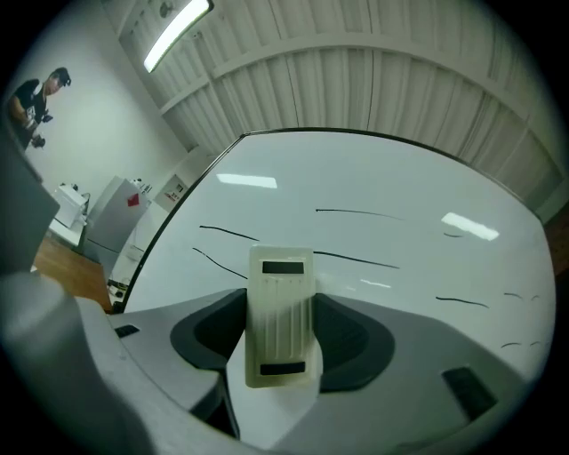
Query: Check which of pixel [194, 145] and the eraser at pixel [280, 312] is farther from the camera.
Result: I'd go with pixel [194, 145].
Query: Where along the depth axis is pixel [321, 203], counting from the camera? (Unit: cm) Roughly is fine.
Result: About 17 cm from the camera.
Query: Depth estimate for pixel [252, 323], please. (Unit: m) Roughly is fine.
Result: It's 0.08 m away.
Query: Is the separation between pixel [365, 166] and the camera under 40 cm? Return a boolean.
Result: true
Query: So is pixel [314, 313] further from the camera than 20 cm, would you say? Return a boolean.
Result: false
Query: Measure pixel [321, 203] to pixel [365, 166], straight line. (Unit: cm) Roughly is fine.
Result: That's roughly 11 cm.
